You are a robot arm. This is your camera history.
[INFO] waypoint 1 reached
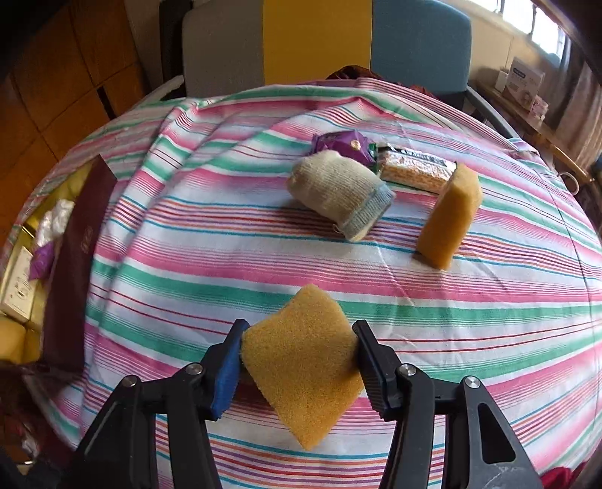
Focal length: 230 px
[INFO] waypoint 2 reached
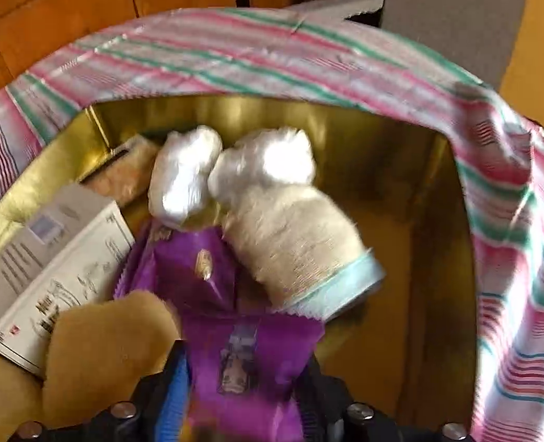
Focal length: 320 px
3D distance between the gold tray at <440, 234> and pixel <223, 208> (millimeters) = 129
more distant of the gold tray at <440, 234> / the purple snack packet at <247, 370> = gold tray
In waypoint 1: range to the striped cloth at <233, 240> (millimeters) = 177
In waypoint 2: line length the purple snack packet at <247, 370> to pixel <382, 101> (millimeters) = 280
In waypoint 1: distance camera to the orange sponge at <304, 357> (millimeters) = 99
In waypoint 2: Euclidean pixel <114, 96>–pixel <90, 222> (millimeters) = 270
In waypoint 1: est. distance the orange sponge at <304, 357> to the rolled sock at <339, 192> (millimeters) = 110
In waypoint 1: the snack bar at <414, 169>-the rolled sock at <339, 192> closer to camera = rolled sock
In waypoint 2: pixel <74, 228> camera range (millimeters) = 135
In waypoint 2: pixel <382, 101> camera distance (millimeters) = 287
